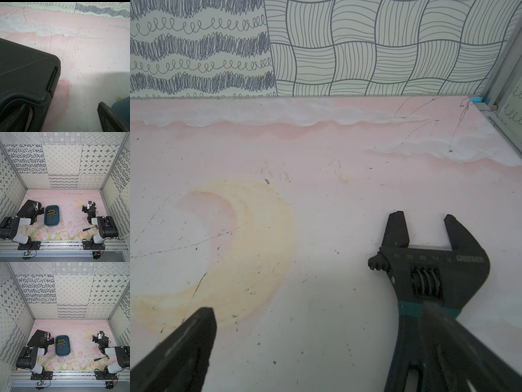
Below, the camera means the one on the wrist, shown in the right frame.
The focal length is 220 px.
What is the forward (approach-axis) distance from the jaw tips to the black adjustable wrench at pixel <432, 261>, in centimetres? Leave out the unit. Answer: 7
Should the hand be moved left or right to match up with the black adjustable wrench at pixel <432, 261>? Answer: right
